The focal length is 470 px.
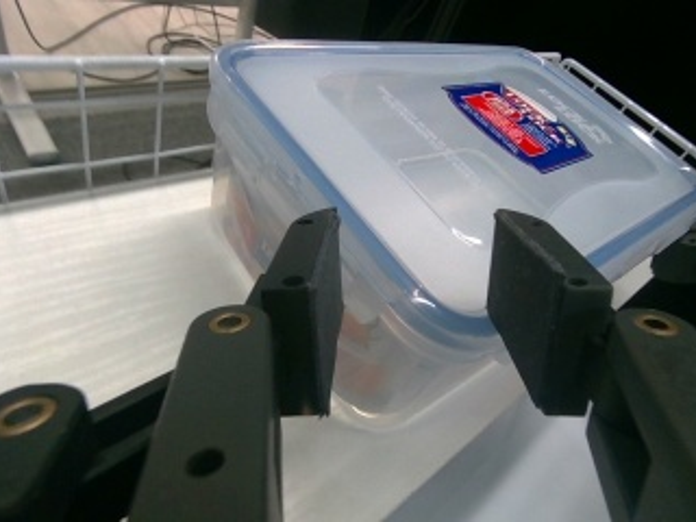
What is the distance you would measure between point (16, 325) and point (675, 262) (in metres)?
0.41

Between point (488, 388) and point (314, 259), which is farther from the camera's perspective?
point (488, 388)

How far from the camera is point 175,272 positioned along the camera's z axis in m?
0.41

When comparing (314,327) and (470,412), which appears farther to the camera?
(470,412)

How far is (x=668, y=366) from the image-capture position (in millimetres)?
63

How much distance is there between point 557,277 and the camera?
0.08 m

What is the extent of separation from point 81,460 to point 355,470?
0.30 m

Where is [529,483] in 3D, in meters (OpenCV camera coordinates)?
(0.150, 0.185, 0.379)

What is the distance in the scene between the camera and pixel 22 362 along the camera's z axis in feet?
1.08

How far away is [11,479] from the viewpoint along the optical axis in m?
0.05

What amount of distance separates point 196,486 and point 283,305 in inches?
1.45

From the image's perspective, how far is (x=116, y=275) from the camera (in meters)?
0.39

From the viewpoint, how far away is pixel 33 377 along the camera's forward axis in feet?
1.06

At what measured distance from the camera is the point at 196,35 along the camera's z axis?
6.169 ft

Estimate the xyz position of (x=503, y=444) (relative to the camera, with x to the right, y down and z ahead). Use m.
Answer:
(0.134, 0.158, 0.395)

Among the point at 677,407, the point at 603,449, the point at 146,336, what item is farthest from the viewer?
the point at 146,336

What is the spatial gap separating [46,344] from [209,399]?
0.34 m
